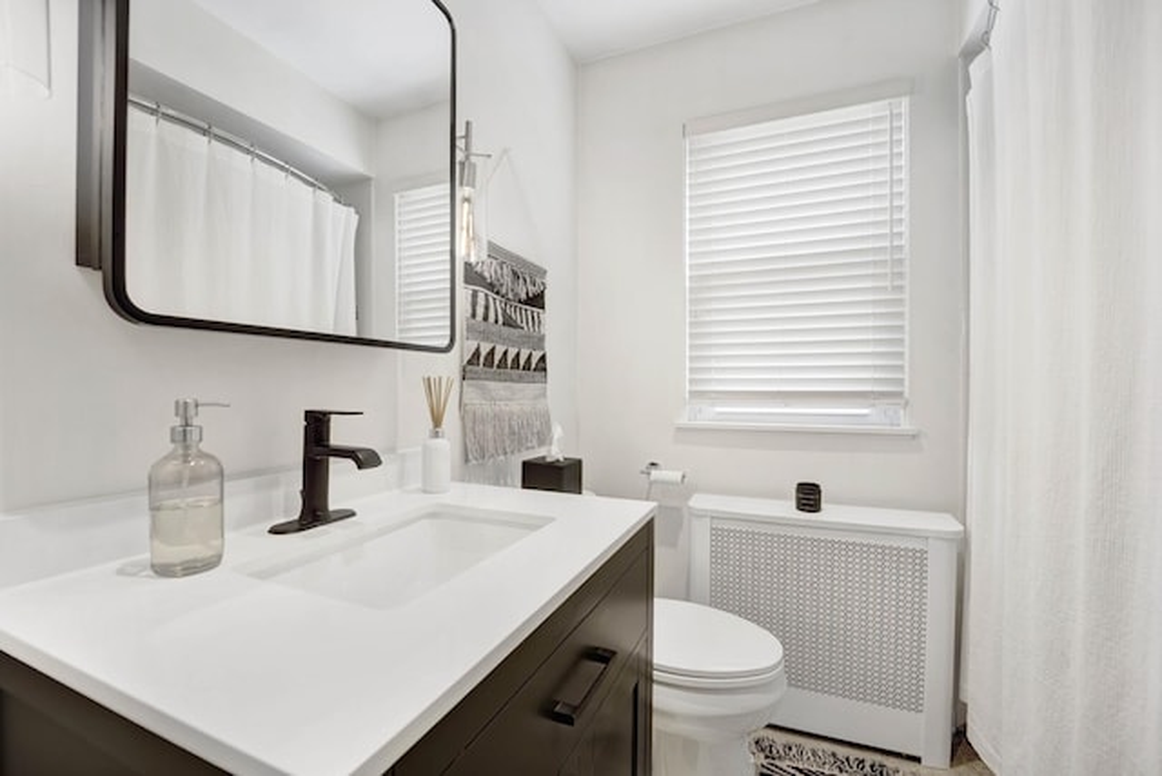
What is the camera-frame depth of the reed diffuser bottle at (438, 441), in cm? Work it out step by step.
Edges: (438, 375), (438, 493)
Actual size across the line of sight ≈ 25.1 cm
Size in pixels = 493 − 375 = 118 px
Focal length ≈ 520 px
Distance = focal length × actual size / size in pixels = 520 × 25.1 / 118 = 110.6 cm
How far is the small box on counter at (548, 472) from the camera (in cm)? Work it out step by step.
Edges: (521, 472), (583, 475)
Actual size across the line of sight ≈ 18.3 cm
Size in pixels = √((583 − 521)² + (475 − 472)²) = 62 px
Distance = focal length × actual size / size in pixels = 520 × 18.3 / 62 = 153.5 cm
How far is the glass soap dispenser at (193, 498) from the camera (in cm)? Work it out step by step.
Edges: (190, 398), (183, 577)
Actual size across the line of sight ≈ 21.9 cm
Size in pixels = √((190 − 183)² + (577 − 398)²) = 179 px
Distance = focal length × actual size / size in pixels = 520 × 21.9 / 179 = 63.6 cm
